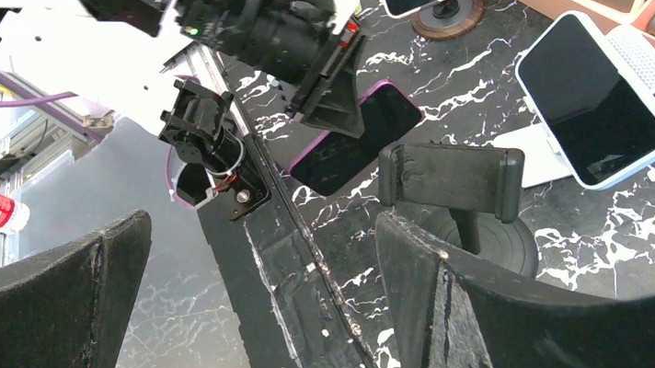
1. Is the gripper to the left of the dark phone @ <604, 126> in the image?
yep
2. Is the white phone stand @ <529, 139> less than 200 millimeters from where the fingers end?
nope
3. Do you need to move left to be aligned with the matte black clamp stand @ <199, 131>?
yep
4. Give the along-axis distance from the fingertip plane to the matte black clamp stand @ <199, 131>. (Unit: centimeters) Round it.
Something like 27 centimeters.
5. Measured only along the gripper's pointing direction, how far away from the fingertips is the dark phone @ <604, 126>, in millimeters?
142 millimeters in the pointing direction.
